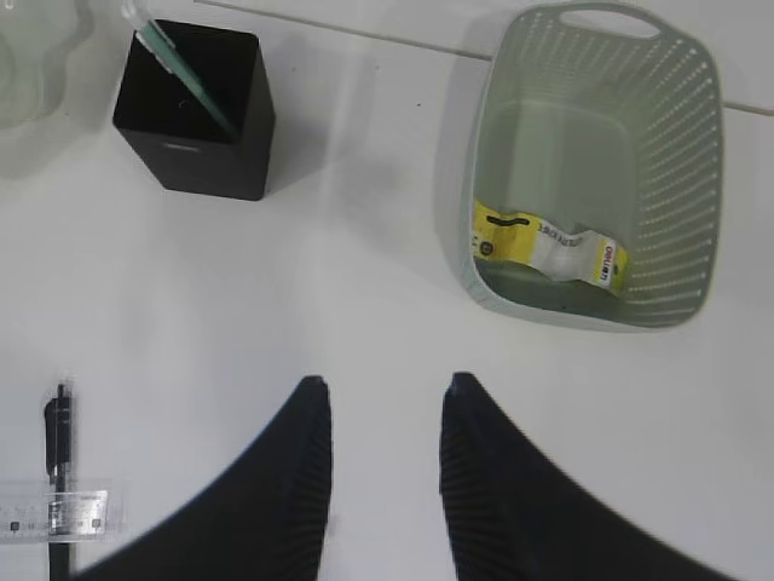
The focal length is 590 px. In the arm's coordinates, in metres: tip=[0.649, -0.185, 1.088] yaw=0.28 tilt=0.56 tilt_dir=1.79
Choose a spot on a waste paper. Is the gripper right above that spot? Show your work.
Waste paper: at (550, 246)
Where the gripper would land: (358, 359)
Error right in the image ~ 0.141 m
Error up in the image ~ 0.082 m
Image right, in the arm's axes = (cos(yaw), sin(yaw)) = (cos(0.28), sin(0.28)) = (0.961, 0.276)
Image up, in the arm's axes = (-sin(yaw), cos(yaw)) = (-0.276, 0.961)
Move = error right * image right + error up * image up = 0.141 * (0.961, 0.276) + 0.082 * (-0.276, 0.961) = (0.113, 0.118) m
Target = tip + move = (0.649, -0.185) + (0.113, 0.118) = (0.762, -0.067) m
Length of the move = sqrt(0.113**2 + 0.118**2) = 0.163 m
Lined up (within 0.02 m)? 0.163 >= 0.02, so no
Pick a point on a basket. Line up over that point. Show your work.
Basket: at (695, 183)
Where the gripper would land: (358, 359)
Error right in the image ~ 0.222 m
Error up in the image ~ 0.115 m
Image right, in the arm's axes = (cos(yaw), sin(yaw)) = (cos(0.28), sin(0.28)) = (0.961, 0.276)
Image up, in the arm's axes = (-sin(yaw), cos(yaw)) = (-0.276, 0.961)
Move = error right * image right + error up * image up = 0.222 * (0.961, 0.276) + 0.115 * (-0.276, 0.961) = (0.182, 0.172) m
Target = tip + move = (0.649, -0.185) + (0.182, 0.172) = (0.831, -0.013) m
Length of the move = sqrt(0.182**2 + 0.172**2) = 0.250 m
Lined up to begin with (within 0.02 m)? 0.250 >= 0.02, so no
